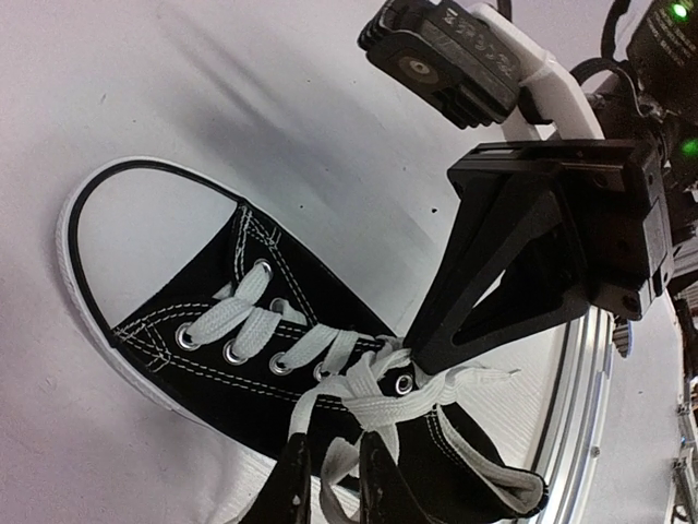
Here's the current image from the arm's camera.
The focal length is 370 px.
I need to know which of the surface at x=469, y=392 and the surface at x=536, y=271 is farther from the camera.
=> The more distant is the surface at x=469, y=392.
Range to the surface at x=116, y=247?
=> About 4 inches from the camera.
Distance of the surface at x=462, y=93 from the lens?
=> Close to 4 inches.
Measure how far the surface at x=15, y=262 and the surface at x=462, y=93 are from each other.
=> 7 inches
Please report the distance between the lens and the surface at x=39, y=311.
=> About 5 inches from the camera.
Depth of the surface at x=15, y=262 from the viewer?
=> The camera is 5 inches from the surface at x=15, y=262.
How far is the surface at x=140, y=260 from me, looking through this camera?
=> I'd estimate 4 inches.
